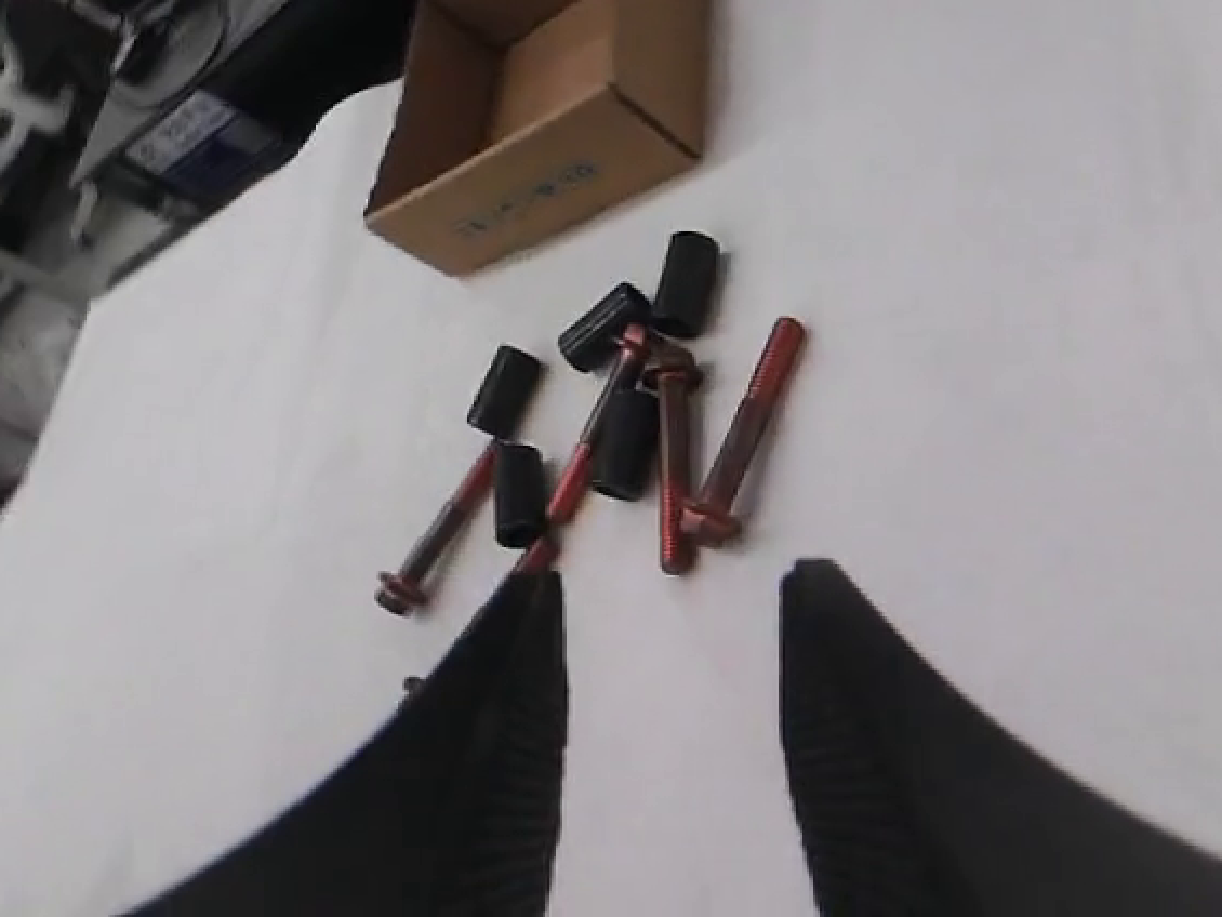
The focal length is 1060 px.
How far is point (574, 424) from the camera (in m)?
0.384
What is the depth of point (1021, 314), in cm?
27.3
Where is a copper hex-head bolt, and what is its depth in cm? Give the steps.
Pixel: (710, 517)
Edge pixels: (702, 544), (779, 319)
Size in the image = sqrt((779 - 702)^2 + (544 - 319)^2) = 238 px
Real size: about 7.1 cm
Depth = focal length * real size / size in the image = 1060 * 7.1 / 238 = 31.6 cm
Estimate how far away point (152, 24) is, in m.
0.794
